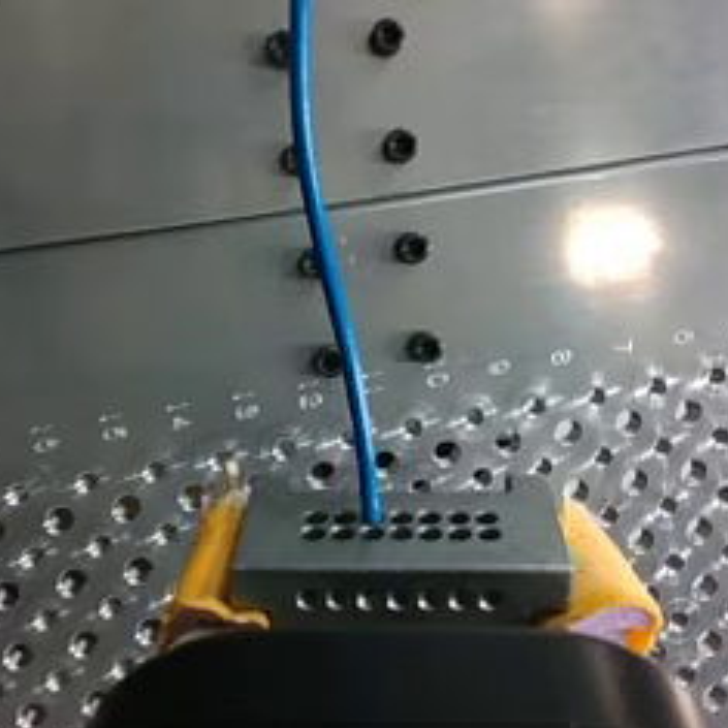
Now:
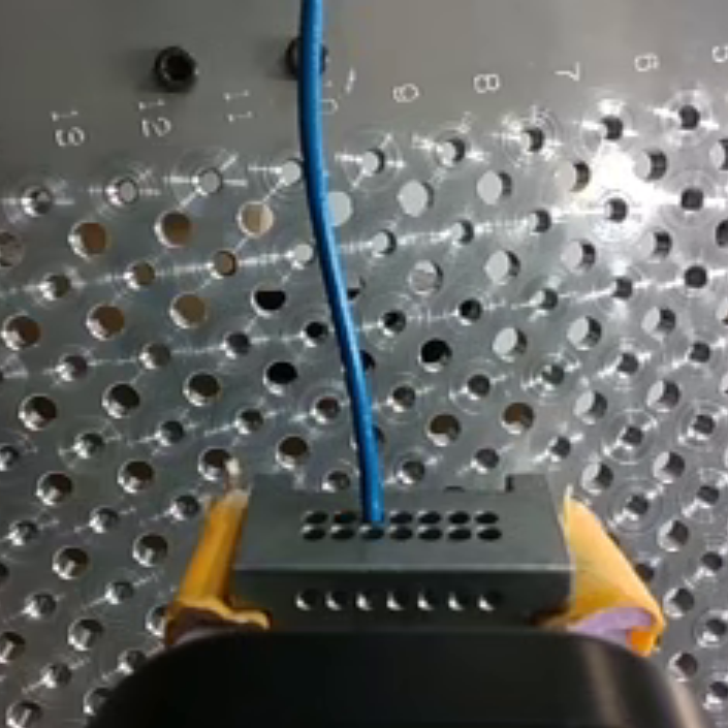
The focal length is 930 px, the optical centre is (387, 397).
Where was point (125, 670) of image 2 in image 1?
out of view
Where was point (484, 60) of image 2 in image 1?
[558, 341]
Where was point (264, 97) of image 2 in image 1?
[392, 375]
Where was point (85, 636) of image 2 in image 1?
out of view
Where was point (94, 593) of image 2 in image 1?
out of view
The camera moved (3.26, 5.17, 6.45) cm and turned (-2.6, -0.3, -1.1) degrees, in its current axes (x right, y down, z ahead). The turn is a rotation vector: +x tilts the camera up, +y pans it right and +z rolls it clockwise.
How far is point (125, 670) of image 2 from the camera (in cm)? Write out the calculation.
Same point in image 1: out of view, so can't triangulate
Depth: about 24.9 cm
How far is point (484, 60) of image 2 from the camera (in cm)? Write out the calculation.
Same point in image 1: (558, 341)
Lens distortion: small
Corrected for the turn = (558, 341) rotated by (2.6, 0.3, 1.1) degrees = (565, 302)
Parallax in y = 302 - 60 = 242 px
Pixels from centre = 302 - 397 = -95 px
Depth = (focal length * move down - pixels from centre * move ahead) / parallax = (930 * 5.17 - (-95) * 6.45) / 242 = (4808.1 - (-612.75)) / 242 = 5420.85 / 242 = 22.4 cm
